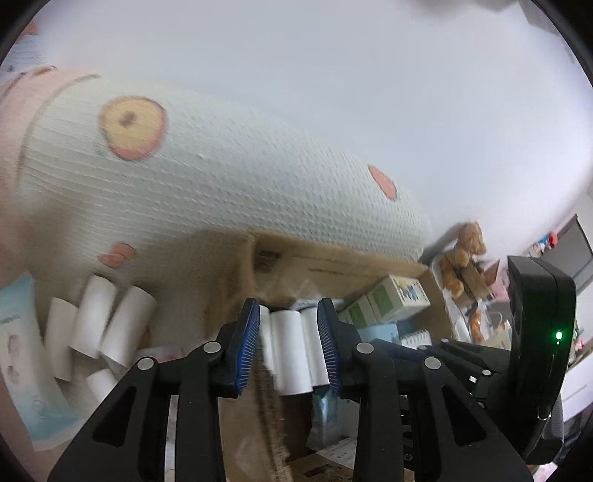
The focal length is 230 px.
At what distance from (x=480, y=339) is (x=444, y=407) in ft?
2.609

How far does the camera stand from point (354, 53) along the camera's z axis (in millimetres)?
190

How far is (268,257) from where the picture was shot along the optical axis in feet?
0.652

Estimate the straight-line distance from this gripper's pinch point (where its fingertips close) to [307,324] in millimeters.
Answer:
163

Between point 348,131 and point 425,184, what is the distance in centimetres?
23.9

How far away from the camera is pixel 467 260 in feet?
1.911

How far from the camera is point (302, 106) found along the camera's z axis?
0.239m

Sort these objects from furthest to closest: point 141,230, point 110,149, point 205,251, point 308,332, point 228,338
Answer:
point 308,332
point 205,251
point 141,230
point 110,149
point 228,338

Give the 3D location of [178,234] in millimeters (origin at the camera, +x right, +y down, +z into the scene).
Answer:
(-108, -11, 196)

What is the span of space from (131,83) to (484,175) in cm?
69.5

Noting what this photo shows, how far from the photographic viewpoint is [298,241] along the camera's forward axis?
19.5cm

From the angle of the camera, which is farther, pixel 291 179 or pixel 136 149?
pixel 291 179

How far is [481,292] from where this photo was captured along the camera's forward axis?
540 millimetres

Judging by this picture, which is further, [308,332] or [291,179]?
[308,332]

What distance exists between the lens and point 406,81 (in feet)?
0.729

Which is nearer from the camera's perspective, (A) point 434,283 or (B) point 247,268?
(B) point 247,268

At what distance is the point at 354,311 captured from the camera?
317mm

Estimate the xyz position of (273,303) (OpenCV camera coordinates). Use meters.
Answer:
(-0.024, 0.069, 0.267)

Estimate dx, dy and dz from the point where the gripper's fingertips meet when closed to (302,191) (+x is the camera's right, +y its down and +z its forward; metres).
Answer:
(0.009, -0.082, 0.068)

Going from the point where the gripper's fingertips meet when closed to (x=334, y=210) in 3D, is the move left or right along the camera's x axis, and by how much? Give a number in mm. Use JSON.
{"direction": "right", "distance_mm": 41}

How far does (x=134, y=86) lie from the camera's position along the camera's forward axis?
0.117 meters

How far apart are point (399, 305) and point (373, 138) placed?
0.784 ft

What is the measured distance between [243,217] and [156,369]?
0.510ft

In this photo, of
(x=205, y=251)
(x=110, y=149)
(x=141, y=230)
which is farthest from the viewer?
(x=205, y=251)

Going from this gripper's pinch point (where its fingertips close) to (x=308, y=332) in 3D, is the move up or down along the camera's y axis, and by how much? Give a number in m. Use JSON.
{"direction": "down", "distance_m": 0.075}

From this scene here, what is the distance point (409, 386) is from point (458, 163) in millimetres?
491

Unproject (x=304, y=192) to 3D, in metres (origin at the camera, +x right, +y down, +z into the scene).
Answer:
(0.010, -0.047, 0.199)
